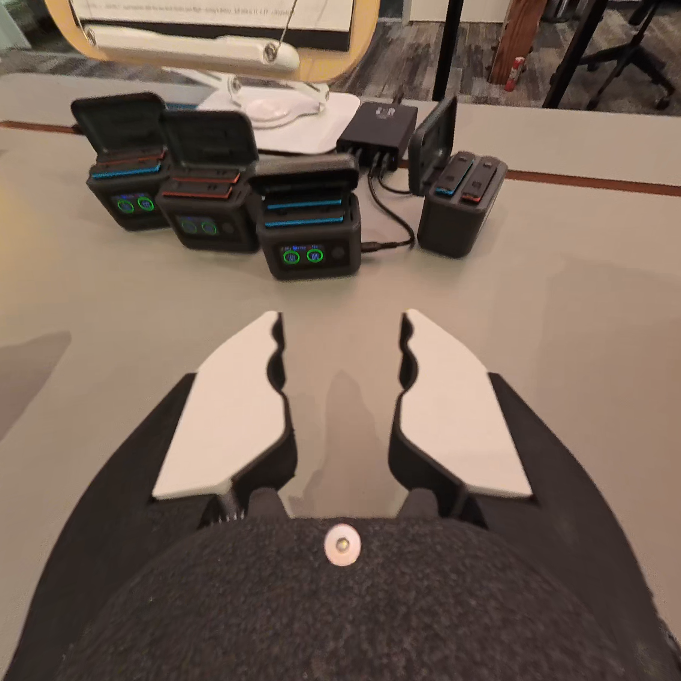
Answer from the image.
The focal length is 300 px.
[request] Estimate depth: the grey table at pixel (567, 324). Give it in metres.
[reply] 0.219m
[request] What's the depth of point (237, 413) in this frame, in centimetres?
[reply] 7.8cm
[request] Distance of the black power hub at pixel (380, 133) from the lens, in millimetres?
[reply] 323mm
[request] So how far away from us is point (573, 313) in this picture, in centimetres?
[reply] 22.4cm
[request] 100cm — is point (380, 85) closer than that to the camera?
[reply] No
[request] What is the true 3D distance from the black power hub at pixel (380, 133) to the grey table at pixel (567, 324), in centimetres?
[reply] 26.7cm
